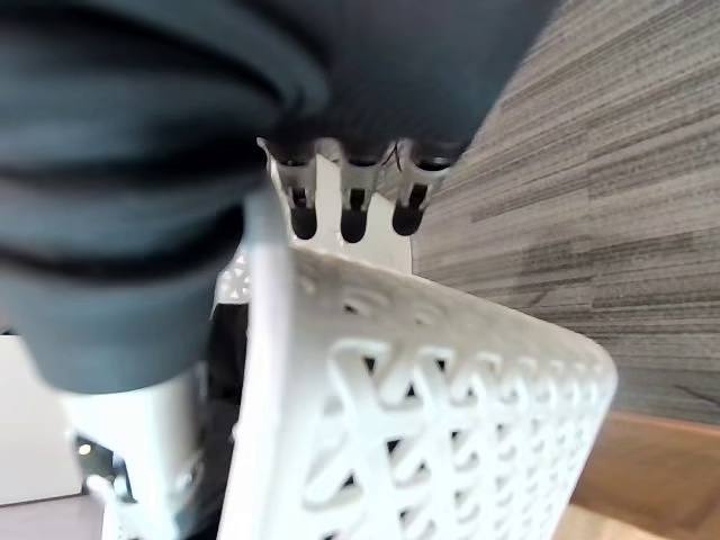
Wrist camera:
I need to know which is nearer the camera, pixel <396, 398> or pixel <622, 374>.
Pixel <396, 398>.
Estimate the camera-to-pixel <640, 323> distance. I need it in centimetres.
48.7 centimeters.
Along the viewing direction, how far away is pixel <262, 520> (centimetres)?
7.5 centimeters.
